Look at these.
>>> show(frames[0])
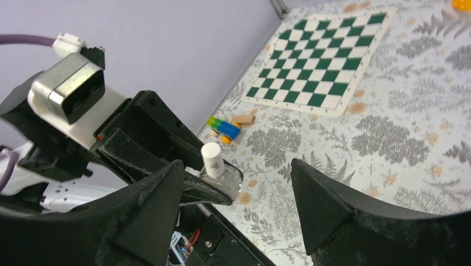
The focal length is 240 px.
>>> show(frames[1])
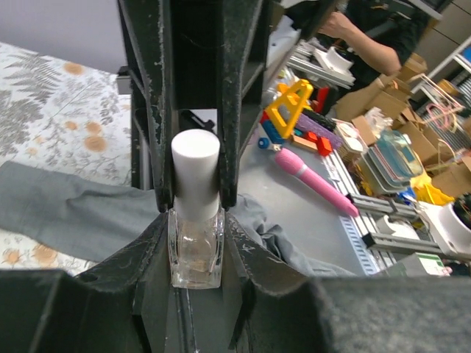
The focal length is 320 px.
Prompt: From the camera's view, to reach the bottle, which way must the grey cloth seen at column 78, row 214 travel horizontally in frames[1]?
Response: right

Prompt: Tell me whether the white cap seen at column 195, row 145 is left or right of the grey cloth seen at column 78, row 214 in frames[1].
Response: right

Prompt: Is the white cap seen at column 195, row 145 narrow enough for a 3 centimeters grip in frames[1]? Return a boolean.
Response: true

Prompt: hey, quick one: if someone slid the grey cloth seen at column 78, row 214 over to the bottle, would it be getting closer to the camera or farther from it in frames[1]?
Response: closer

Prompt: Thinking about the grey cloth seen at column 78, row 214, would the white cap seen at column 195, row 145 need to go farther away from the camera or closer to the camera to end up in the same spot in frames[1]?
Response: farther

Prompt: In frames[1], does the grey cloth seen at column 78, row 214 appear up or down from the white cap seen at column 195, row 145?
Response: down

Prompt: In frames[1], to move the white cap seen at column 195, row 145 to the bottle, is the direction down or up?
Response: down

